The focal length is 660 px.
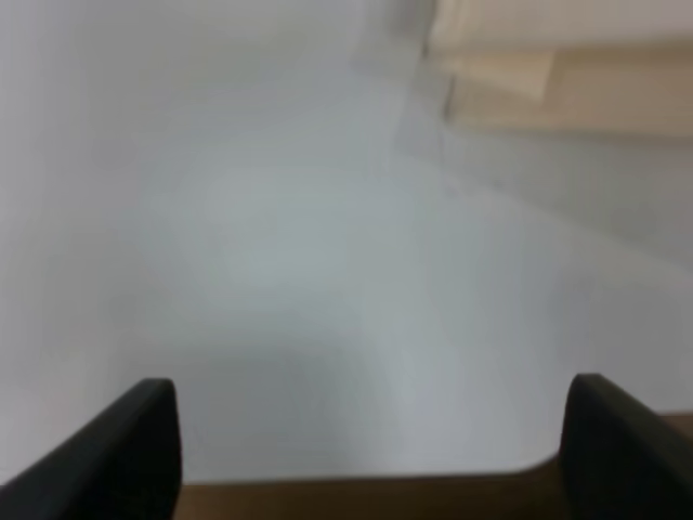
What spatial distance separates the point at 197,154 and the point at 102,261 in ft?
0.26

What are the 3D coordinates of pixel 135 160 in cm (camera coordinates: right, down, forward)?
(-12.1, -5.5, 38.3)

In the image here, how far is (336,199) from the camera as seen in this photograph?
0.37 meters

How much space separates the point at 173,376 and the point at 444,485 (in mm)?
151

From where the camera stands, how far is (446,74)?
378mm

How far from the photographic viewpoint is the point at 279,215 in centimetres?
36.9

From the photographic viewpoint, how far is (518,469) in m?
0.33

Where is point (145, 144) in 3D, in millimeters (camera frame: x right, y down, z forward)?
(-116, -65, 385)

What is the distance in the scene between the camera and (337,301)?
0.35 meters

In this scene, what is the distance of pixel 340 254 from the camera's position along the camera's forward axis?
0.36 meters

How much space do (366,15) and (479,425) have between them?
24.0 centimetres

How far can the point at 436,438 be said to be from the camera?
334mm

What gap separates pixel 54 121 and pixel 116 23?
0.07m

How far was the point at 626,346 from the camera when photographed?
0.34 metres

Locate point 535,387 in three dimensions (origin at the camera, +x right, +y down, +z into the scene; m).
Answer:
(0.097, 0.066, 0.336)

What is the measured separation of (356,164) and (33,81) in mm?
203

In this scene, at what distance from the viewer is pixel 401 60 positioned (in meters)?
0.38

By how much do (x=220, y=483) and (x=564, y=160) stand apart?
0.819 feet
